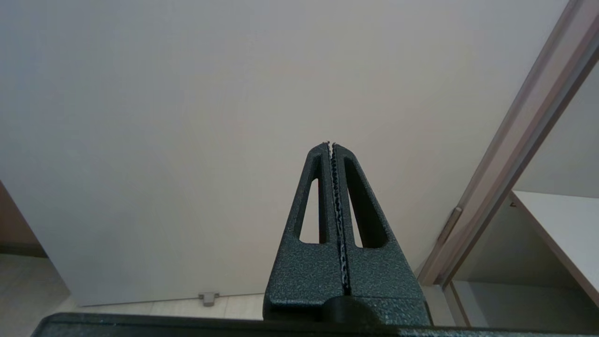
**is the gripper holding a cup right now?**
No, there's no cup in the gripper.

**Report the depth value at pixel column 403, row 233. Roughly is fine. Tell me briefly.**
About 76 cm from the camera.

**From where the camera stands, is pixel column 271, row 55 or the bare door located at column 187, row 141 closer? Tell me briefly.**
Going with pixel column 271, row 55.

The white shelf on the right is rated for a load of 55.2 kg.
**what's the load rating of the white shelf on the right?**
55.2 kg

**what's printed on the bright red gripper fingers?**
The gripper fingers are black, not red, and no print is visible on them.

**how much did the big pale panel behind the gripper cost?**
Can't tell the panel's price from a photo.

